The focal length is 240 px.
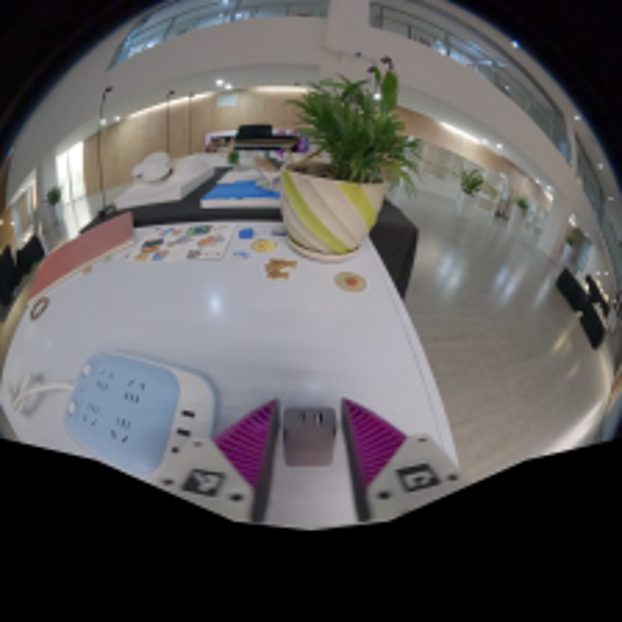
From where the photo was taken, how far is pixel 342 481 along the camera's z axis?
6.66 inches

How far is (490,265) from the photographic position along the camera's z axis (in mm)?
2533

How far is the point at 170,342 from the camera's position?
25.7 centimetres

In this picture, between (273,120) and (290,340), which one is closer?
(290,340)

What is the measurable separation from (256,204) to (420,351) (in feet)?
1.880

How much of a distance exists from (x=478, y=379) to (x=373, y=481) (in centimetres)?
158.1

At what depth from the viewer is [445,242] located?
2750 mm

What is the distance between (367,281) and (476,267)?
2.746m

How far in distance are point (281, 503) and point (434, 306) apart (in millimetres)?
1846

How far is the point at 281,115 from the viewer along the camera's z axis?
12.744 ft

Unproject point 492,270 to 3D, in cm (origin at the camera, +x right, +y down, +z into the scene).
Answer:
(231.2, -49.9, 241.5)

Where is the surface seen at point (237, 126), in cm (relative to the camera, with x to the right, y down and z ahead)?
(-160.7, -399.6, 394.8)

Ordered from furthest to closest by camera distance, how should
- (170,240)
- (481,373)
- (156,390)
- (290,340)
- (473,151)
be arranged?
1. (473,151)
2. (481,373)
3. (170,240)
4. (290,340)
5. (156,390)

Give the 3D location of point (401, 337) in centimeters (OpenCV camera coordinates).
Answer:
(12.0, 3.7, 30.9)

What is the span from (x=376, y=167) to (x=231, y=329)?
0.302 metres

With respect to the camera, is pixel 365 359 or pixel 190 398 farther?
pixel 365 359

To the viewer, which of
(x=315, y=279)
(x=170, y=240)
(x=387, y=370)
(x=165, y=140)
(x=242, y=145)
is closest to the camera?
(x=387, y=370)

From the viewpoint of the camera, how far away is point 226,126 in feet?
12.777

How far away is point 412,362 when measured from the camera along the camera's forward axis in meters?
0.278

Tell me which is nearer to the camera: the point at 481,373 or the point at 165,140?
the point at 481,373

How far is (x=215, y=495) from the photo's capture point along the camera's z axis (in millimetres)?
61

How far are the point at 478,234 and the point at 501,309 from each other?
241.3 centimetres

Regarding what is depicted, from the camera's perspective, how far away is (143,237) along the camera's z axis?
45.2 centimetres
